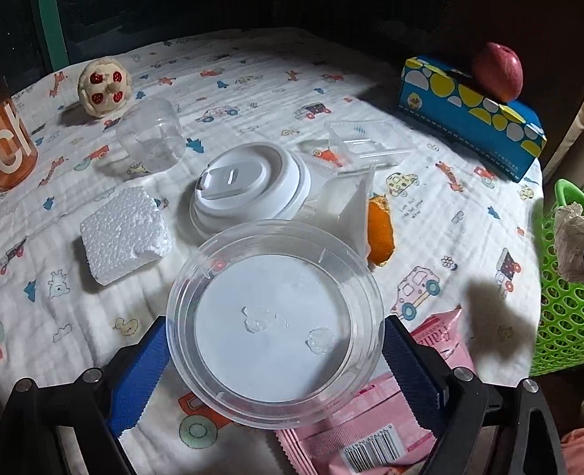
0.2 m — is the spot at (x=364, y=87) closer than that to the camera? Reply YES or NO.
NO

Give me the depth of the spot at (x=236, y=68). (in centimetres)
40.7

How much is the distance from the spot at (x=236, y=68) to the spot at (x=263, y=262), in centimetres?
42.3

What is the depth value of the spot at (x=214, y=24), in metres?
0.516

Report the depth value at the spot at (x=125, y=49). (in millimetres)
400

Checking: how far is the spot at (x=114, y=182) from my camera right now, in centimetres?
22.1

